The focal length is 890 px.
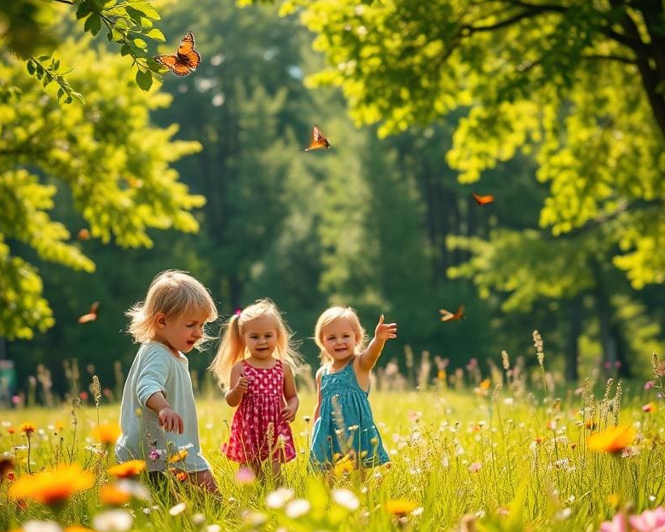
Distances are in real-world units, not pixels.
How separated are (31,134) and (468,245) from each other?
1309 cm

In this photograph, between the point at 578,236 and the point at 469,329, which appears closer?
the point at 578,236

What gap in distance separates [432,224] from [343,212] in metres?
5.29

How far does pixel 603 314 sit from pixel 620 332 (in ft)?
17.9

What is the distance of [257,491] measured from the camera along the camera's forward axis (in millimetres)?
3789

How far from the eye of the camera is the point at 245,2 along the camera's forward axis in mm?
9370

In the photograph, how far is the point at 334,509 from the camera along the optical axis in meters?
2.37

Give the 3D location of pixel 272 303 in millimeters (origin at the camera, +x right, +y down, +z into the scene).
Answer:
(-350, 221, 5192)

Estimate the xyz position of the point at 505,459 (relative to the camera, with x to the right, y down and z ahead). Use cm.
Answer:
(81, 91, 413)

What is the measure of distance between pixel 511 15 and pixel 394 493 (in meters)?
9.25

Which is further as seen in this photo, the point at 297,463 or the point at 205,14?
the point at 205,14

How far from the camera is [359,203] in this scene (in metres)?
31.4

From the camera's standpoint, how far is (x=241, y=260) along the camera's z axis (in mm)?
36692

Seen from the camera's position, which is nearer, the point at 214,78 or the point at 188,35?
the point at 188,35

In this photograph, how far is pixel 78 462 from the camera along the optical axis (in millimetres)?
4369

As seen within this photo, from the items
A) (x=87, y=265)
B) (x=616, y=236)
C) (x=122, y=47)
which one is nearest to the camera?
(x=122, y=47)

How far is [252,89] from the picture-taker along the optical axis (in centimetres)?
4244

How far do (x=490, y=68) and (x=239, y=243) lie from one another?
2515cm

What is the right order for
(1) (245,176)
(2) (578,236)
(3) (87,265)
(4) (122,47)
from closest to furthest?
(4) (122,47) < (3) (87,265) < (2) (578,236) < (1) (245,176)

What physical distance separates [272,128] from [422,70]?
88.5 feet

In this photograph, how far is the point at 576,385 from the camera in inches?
432

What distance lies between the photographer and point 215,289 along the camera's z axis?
38184mm

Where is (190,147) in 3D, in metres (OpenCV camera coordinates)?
(-2.16, -1.81, 13.65)
